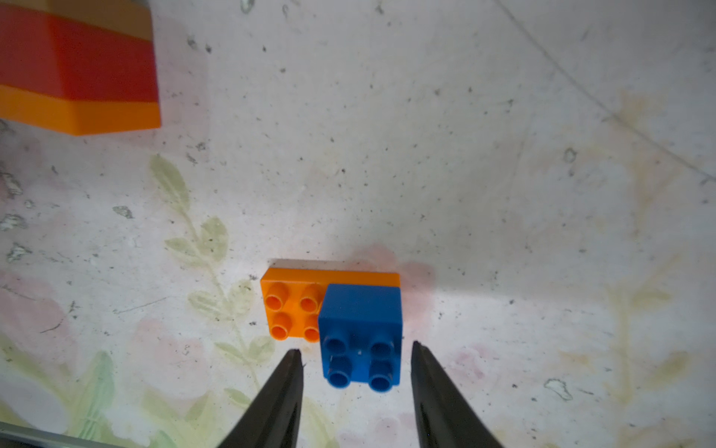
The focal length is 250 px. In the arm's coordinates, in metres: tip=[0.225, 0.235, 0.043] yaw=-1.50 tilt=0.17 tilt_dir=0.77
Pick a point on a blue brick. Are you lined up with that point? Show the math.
Blue brick: pixel (361, 310)
Spot straight below the gripper: (356, 362)
Error right in the picture: about 0.001 m
Error up in the picture: about 0.017 m
Picture right, in the arm's axes = (cos(yaw), sin(yaw)) = (cos(-1.50), sin(-1.50)) = (0.071, -0.997)
Picture up, in the arm's axes = (-sin(yaw), cos(yaw)) = (0.997, 0.071)
Move = error right * picture right + error up * picture up = 0.001 * (0.071, -0.997) + 0.017 * (0.997, 0.071) = (0.017, 0.000) m
Target = tip + move = (0.225, 0.235) + (0.017, 0.000) = (0.242, 0.235) m
Length of the move = sqrt(0.017^2 + 0.000^2) = 0.017 m
Lined up (within 0.02 m)? 0.017 < 0.02, so yes
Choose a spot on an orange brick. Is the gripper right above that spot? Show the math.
Orange brick: pixel (290, 306)
Spot straight below the gripper: (356, 362)
Error right in the picture: about -0.033 m
Error up in the picture: about 0.005 m
Picture right, in the arm's axes = (cos(yaw), sin(yaw)) = (cos(-1.50), sin(-1.50)) = (0.071, -0.997)
Picture up, in the arm's axes = (-sin(yaw), cos(yaw)) = (0.997, 0.071)
Move = error right * picture right + error up * picture up = -0.033 * (0.071, -0.997) + 0.005 * (0.997, 0.071) = (0.003, 0.033) m
Target = tip + move = (0.225, 0.235) + (0.003, 0.033) = (0.228, 0.268) m
Length of the move = sqrt(0.003^2 + 0.033^2) = 0.033 m
Lined up (within 0.02 m)? 0.033 >= 0.02, so no
